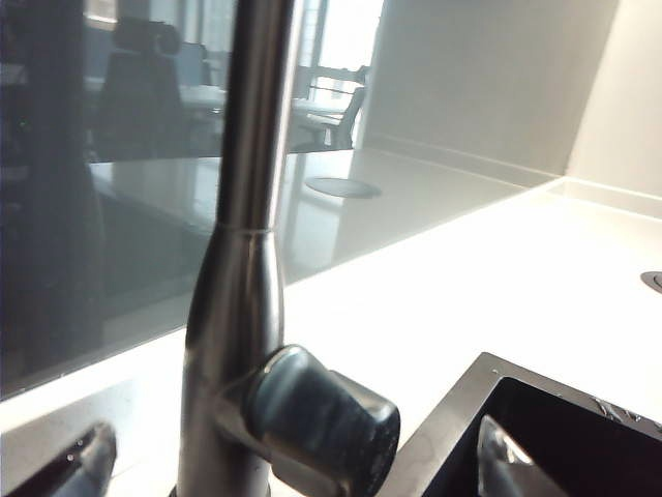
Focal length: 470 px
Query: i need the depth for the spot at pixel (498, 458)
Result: 0.090 m
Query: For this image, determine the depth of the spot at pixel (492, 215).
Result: 0.720 m
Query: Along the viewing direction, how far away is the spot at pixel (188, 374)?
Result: 0.194 m
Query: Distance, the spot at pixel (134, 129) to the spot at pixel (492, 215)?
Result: 0.601 m
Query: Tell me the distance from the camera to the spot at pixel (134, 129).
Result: 0.217 m
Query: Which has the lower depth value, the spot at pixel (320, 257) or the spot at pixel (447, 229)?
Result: the spot at pixel (320, 257)
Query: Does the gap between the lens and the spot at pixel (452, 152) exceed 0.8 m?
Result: no
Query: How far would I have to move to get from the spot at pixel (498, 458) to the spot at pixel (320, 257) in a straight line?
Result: 0.319 m
